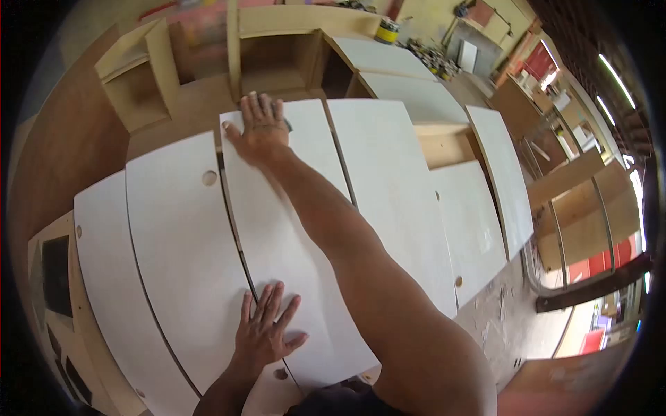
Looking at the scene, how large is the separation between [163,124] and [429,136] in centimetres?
213.4

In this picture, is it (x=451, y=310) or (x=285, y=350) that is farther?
(x=451, y=310)

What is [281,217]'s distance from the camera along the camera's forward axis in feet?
1.314

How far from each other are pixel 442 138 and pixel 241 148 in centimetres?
64.7

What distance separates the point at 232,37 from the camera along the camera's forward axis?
99.6 centimetres

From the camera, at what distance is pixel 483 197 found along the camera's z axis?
63.4 centimetres

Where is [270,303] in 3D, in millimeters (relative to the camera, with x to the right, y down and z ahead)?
(-118, 183, 354)

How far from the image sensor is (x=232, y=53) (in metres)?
1.098

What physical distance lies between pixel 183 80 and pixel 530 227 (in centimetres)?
306.2

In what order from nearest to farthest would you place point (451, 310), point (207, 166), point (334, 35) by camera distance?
point (207, 166) → point (451, 310) → point (334, 35)

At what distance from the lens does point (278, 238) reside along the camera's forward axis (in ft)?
1.297

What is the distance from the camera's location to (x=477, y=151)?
0.704m

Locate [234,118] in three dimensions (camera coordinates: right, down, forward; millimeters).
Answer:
(-226, -195, 417)

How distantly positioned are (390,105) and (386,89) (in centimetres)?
53.4

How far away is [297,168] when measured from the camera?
331 millimetres

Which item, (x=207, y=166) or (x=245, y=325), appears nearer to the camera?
(x=245, y=325)

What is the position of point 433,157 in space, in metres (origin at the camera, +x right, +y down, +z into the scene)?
(0.345, -0.167, 0.674)

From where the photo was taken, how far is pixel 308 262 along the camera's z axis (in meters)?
0.404

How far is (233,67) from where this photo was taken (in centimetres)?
118.7

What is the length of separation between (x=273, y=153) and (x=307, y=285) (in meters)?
0.257

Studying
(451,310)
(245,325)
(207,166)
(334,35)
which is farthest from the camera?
(334,35)

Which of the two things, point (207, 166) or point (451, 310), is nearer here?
point (207, 166)

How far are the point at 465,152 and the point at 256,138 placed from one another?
0.978 meters
